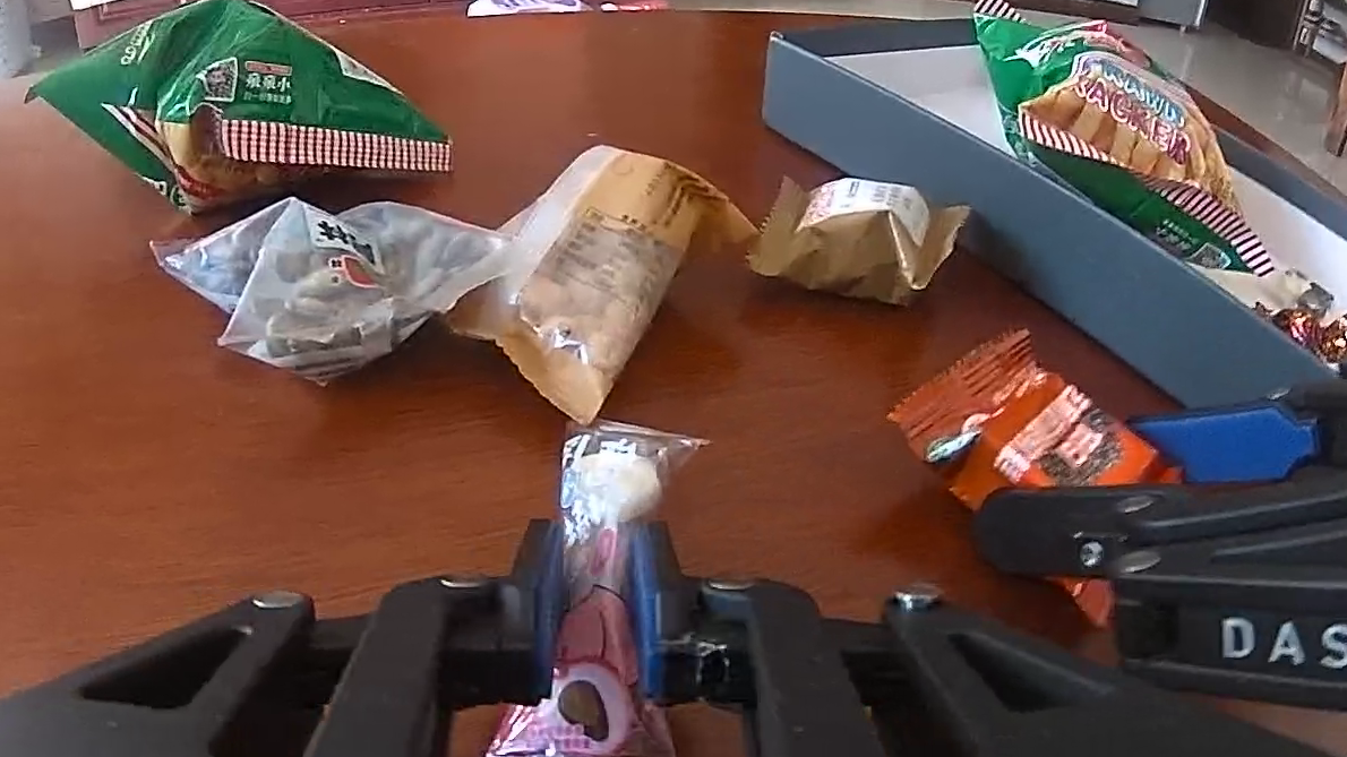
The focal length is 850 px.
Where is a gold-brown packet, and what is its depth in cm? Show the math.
Position in the image: (850, 241)
Edges: (764, 220), (949, 255)
Size in pixels = √((949 - 764)² + (255 - 220)²) = 188 px
Physical size ≈ 5.9 cm
Depth = focal length × physical size / size in pixels = 850 × 5.9 / 188 = 26.7 cm
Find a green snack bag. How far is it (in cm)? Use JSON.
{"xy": [239, 100], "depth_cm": 23.8}
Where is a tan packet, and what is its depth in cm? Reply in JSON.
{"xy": [612, 281], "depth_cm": 21.0}
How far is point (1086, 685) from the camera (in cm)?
7.4
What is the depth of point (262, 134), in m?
0.25
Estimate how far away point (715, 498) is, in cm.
19.3
